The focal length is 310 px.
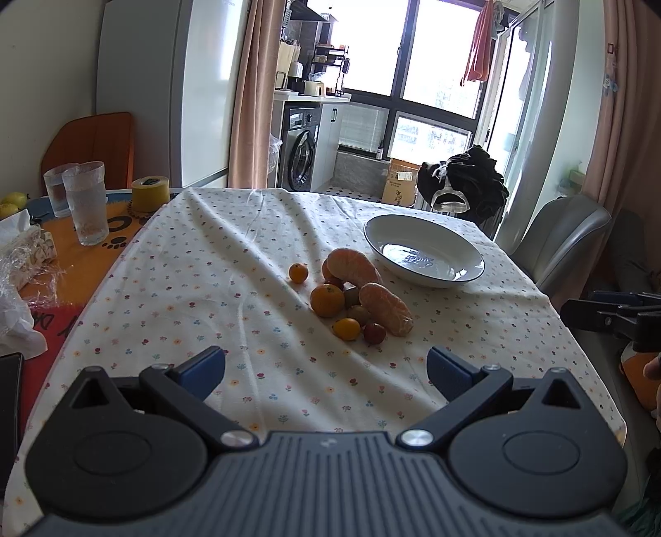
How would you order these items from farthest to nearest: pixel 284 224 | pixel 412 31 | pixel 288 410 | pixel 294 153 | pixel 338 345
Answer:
pixel 412 31
pixel 294 153
pixel 284 224
pixel 338 345
pixel 288 410

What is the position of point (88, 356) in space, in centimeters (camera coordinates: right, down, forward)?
(-24.2, 8.2, 23.4)

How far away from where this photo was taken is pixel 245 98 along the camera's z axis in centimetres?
112.5

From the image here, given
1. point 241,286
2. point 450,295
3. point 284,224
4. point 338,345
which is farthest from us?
point 284,224

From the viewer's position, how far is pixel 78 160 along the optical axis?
2.681ft

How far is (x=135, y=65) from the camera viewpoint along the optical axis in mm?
763

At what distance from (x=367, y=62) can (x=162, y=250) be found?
2909 mm

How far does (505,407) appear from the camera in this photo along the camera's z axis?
7.9 centimetres

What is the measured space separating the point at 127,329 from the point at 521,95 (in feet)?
6.760

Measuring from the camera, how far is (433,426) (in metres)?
0.063

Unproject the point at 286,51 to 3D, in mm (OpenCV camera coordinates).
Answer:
(-237, -1312, 1438)

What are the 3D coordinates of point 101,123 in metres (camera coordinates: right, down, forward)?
(-0.871, -0.585, 0.833)

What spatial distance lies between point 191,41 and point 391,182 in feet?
6.865

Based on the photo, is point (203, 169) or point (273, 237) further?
point (203, 169)

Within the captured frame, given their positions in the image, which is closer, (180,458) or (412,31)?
(180,458)

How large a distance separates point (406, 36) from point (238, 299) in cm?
295.1

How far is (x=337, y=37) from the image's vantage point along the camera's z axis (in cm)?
232.9

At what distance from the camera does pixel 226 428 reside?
0.204ft

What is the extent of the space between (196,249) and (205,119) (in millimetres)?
827

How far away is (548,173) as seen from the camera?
43.27 inches

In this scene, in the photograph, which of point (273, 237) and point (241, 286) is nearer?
point (241, 286)

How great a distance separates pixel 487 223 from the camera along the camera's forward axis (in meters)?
1.347

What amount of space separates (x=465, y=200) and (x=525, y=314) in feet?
3.235
